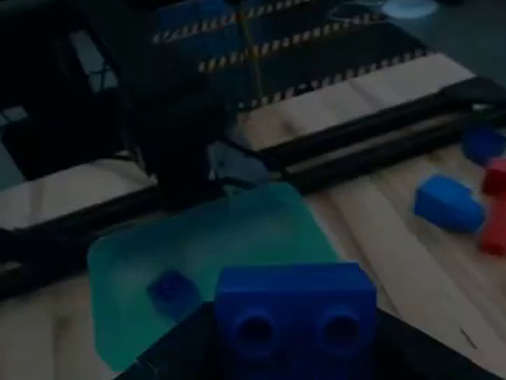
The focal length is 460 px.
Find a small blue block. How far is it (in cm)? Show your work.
Pixel: (485, 143)
Endpoints: (462, 135), (501, 155)
Size in pixels = √((501 − 462)² + (155 − 135)²) = 44 px
Actual size ≈ 4.4 cm
Distance = focal length × actual size / size in pixels = 460 × 4.4 / 44 = 46.0 cm
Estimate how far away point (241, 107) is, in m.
0.619
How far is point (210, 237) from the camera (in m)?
0.441
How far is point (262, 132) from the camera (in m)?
0.568
